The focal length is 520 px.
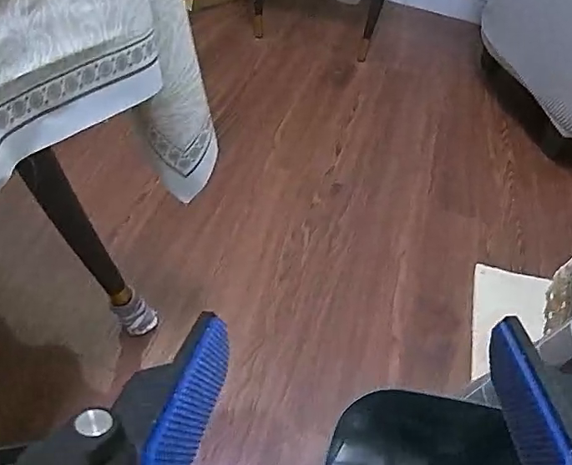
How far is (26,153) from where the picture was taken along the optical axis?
32.4 centimetres

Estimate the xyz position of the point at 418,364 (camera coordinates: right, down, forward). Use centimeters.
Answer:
(19.4, 20.0, 73.2)

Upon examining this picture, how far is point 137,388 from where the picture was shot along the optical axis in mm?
102

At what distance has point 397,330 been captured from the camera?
2.526 feet

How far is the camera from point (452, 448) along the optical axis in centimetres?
46.5

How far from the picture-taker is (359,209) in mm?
938

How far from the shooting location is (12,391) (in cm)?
65.0

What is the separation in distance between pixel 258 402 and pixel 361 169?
52.4 centimetres

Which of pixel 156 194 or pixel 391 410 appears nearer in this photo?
pixel 391 410

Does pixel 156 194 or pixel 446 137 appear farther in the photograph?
pixel 446 137

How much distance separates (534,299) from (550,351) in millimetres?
504

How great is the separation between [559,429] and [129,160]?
99.4cm

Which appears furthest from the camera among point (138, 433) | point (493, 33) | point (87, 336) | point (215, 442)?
point (493, 33)

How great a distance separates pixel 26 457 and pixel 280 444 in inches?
24.07

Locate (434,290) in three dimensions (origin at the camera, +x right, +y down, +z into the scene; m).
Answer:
(0.244, 0.099, 0.823)

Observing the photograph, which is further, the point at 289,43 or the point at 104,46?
the point at 289,43

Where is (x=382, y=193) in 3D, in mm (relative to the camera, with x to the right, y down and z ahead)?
(184, -75, 974)

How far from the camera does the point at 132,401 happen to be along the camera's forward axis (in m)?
0.10

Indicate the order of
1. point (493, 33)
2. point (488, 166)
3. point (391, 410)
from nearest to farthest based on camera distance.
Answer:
1. point (391, 410)
2. point (488, 166)
3. point (493, 33)

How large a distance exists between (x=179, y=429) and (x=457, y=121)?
117.9cm

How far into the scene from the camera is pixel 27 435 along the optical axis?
0.61 meters

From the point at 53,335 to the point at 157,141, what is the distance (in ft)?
1.38

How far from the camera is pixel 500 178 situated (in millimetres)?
1030
